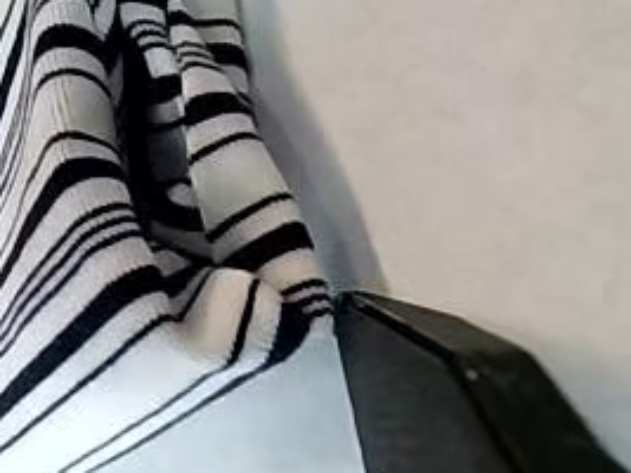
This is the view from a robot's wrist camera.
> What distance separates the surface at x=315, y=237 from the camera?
approx. 0.11 m
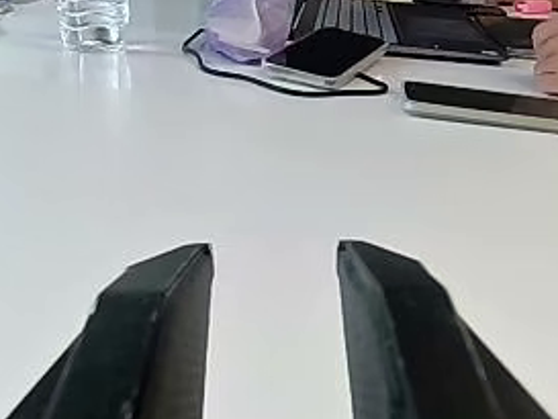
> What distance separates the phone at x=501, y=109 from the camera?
approx. 0.53 m
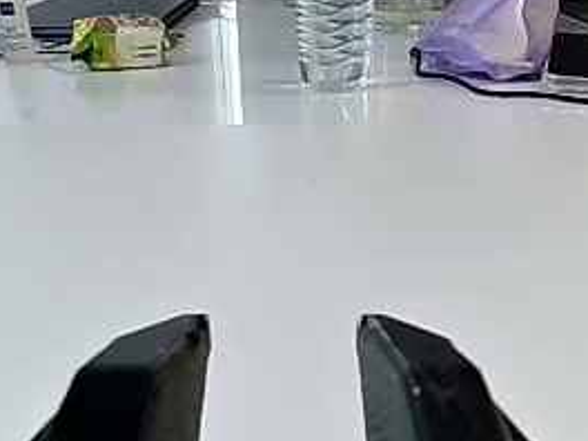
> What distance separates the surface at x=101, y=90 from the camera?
approx. 0.66 m
